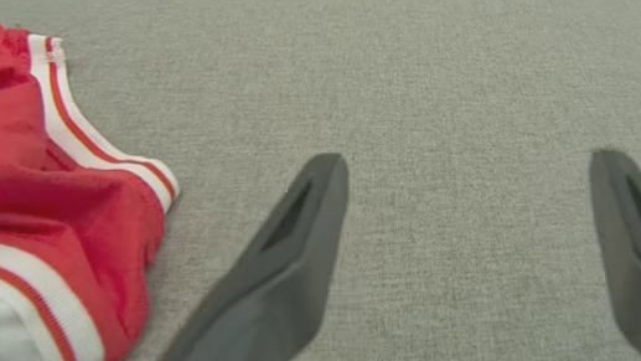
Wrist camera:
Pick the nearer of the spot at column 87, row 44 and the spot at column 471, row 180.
The spot at column 471, row 180
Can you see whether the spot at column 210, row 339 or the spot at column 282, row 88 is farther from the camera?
The spot at column 282, row 88
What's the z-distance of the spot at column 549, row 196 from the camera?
256 mm
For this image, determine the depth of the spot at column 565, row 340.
206 mm
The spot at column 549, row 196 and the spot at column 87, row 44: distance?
270 mm
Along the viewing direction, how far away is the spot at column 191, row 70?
343 mm
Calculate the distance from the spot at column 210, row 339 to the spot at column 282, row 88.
258 mm
